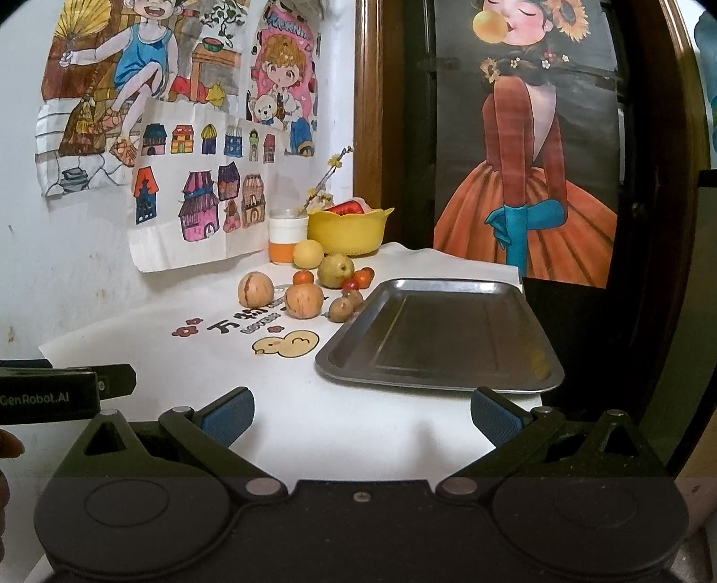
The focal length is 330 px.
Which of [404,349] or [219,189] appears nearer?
[404,349]

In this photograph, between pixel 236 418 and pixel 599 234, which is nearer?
pixel 236 418

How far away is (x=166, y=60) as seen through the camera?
1.087 feet

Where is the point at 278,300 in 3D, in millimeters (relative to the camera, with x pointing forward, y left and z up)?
(456, 114, 12)

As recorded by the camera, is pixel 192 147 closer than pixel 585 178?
Yes

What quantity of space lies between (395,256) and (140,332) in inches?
21.84

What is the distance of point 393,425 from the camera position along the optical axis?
0.703 feet

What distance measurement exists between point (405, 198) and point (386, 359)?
32.38 inches

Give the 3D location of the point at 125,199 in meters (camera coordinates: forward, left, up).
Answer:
(0.356, 0.321, 0.149)

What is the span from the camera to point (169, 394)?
23.3 cm

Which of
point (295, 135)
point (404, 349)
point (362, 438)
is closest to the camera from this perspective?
point (362, 438)

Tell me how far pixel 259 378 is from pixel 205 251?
32.8cm

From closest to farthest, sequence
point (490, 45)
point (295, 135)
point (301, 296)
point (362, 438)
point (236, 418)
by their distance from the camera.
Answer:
point (236, 418) → point (362, 438) → point (301, 296) → point (295, 135) → point (490, 45)

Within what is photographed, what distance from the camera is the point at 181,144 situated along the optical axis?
410 mm

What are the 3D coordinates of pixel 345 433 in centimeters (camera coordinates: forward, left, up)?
(20.6, 1.0, -8.0)

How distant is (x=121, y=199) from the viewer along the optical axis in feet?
1.15

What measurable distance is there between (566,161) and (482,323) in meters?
0.79

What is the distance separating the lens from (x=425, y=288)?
1.638 feet

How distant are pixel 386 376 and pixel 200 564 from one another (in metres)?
0.23

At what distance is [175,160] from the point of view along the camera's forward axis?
1.351 feet

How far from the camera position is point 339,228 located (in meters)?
0.67

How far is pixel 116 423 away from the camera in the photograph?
6.7cm

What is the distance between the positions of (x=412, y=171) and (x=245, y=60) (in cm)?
62.9
